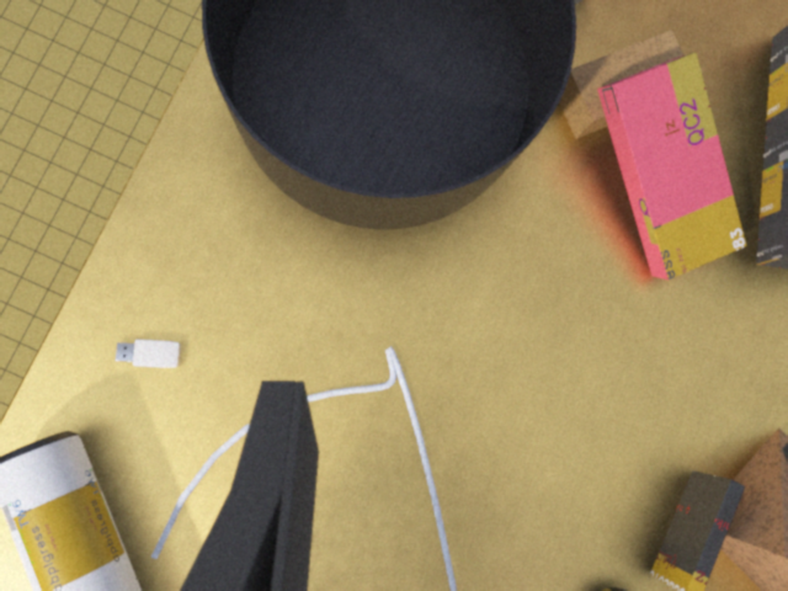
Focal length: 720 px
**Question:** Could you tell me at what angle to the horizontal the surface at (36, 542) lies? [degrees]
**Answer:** roughly 15 degrees

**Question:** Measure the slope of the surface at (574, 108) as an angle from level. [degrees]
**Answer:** roughly 90 degrees

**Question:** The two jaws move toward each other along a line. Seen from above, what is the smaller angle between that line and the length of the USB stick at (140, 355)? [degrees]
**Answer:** roughly 3 degrees

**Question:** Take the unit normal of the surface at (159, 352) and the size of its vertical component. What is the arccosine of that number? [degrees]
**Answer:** roughly 0 degrees

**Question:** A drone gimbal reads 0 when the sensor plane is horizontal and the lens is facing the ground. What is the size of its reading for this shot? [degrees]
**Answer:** roughly 9 degrees

